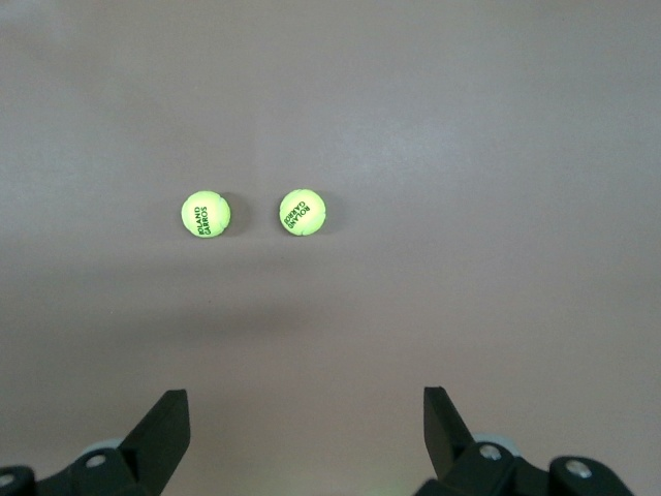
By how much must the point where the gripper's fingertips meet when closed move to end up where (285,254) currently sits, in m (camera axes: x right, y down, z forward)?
(-0.065, -0.052, 0.475)

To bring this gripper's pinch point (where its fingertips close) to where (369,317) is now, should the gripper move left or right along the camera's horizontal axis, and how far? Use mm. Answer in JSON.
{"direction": "right", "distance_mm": 70}

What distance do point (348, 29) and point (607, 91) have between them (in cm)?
40.8

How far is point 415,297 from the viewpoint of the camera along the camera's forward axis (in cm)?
65.1

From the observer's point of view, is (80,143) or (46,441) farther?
(46,441)

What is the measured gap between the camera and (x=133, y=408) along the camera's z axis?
67.3 centimetres

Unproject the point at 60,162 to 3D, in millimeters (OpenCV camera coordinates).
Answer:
(-421, -134, 611)

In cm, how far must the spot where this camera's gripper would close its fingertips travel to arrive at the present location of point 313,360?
51.7

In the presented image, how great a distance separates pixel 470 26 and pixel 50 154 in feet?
2.190

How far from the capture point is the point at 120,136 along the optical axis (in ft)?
1.993

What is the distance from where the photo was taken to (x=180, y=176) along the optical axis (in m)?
0.617

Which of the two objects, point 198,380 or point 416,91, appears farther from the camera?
point 198,380

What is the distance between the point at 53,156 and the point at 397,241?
54.9cm

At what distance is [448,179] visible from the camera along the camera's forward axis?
0.624 metres

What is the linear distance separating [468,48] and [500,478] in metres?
0.637

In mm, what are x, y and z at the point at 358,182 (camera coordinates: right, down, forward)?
(40, -105, 623)

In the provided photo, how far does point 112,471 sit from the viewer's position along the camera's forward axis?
10.0 centimetres

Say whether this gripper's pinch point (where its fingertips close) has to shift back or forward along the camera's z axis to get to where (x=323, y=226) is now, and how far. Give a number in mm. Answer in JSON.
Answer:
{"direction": "forward", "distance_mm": 469}

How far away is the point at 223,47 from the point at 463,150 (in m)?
0.394

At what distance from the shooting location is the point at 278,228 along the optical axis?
63.2 cm

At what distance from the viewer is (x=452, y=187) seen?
0.626 m

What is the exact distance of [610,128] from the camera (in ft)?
2.021

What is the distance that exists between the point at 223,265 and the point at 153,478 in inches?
20.97

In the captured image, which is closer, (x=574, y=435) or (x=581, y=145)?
(x=581, y=145)

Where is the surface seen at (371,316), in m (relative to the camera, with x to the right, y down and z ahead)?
(0.063, 0.110, 0.655)
